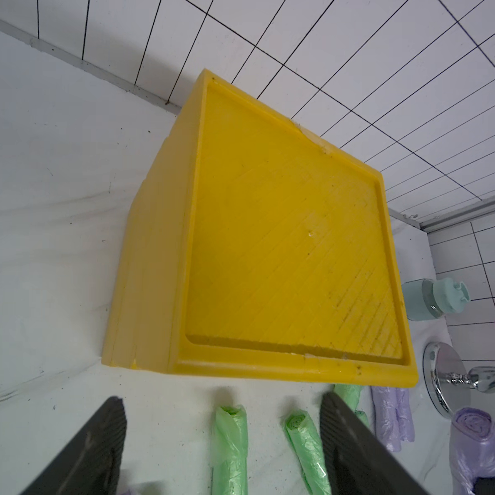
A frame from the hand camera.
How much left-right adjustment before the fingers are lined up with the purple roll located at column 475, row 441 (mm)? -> My estimate is 228 mm right.
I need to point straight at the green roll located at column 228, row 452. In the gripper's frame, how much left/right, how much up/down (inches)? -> Shift 0.6 in right and 9.8 in down.
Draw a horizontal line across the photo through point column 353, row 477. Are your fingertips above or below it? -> In the photo, the fingertips are above point column 353, row 477.
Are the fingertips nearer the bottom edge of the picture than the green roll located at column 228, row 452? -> No.
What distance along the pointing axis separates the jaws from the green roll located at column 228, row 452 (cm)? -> That'd be 12.2 cm.
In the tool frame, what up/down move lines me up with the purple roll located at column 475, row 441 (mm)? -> Move 167 mm down.
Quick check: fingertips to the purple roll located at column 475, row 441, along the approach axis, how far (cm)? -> About 8.4 cm.
